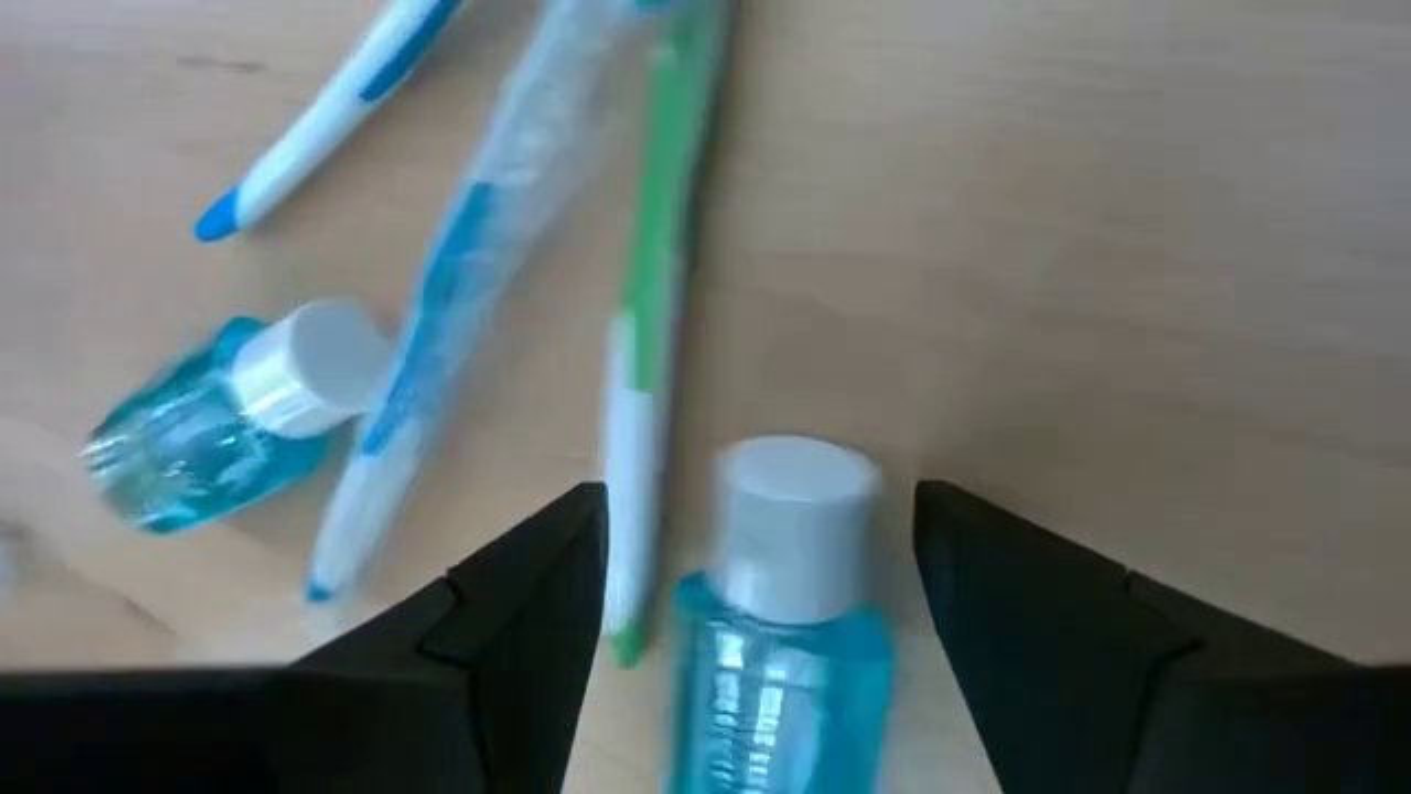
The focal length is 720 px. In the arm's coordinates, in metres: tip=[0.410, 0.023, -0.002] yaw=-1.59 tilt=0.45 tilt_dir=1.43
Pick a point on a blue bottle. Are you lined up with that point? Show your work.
Blue bottle: pixel (777, 640)
Spot straight below the gripper: (770, 513)
Error right in the picture ~ 0.005 m
Error up in the picture ~ -0.014 m
Picture right, in the arm's axes = (cos(yaw), sin(yaw)) = (cos(-1.59), sin(-1.59)) = (-0.019, -1.000)
Picture up, in the arm's axes = (-sin(yaw), cos(yaw)) = (1.000, -0.019)
Move = error right * picture right + error up * picture up = 0.005 * (-0.019, -1.000) + (-0.014) * (1.000, -0.019) = (-0.014, -0.005) m
New position = tip + move = (0.410, 0.023) + (-0.014, -0.005) = (0.396, 0.018) m
Distance to move = sqrt((-0.014)**2 + (-0.005)**2) = 0.015 m
Lined up (within 0.02 m)? 0.015 < 0.02, so yes
